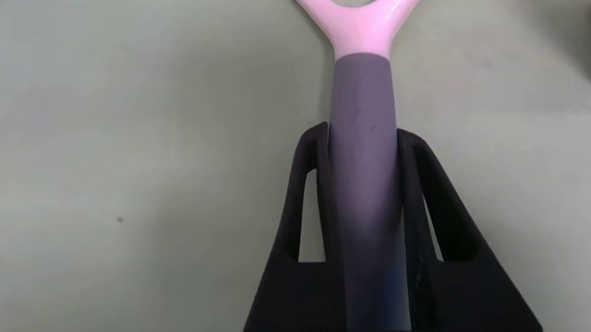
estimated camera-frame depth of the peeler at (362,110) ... 11 centimeters
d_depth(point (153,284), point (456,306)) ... 8 centimeters
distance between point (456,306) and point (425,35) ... 10 centimeters
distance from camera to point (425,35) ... 13 centimeters
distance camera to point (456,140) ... 12 centimeters
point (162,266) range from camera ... 14 centimeters
